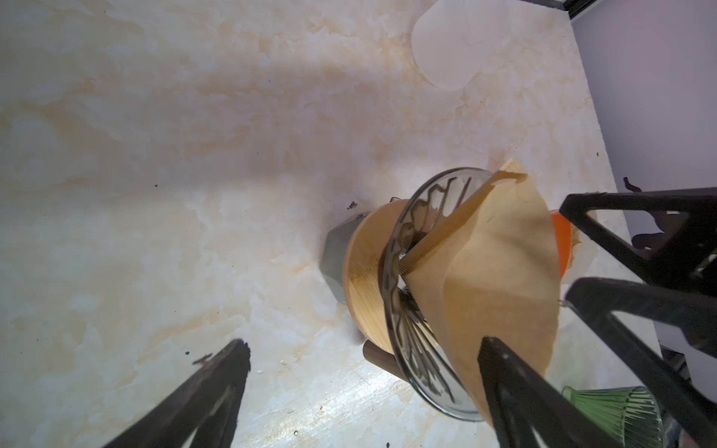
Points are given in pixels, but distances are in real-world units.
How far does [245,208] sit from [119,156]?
0.102 m

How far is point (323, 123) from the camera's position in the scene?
278mm

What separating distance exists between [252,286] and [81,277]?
0.118 m

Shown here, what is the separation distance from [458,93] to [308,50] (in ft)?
0.715

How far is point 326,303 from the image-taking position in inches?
9.95

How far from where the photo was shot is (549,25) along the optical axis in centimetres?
49.0

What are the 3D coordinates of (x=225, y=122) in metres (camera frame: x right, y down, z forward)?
(-0.132, -0.081, 0.239)

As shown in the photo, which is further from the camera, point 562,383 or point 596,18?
point 596,18

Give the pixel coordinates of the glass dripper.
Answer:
(411,349)

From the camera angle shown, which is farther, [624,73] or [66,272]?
[624,73]

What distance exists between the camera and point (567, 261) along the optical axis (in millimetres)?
241

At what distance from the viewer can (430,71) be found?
0.330m

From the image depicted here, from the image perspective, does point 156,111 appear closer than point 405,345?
No

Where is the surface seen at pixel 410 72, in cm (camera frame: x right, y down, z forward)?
(6.5, -17.7, 33.8)

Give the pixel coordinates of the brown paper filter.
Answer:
(504,271)

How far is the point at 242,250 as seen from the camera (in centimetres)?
23.0

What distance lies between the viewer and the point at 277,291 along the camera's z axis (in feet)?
0.777

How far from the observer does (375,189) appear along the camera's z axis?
29.2cm

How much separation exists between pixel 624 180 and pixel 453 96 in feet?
1.605
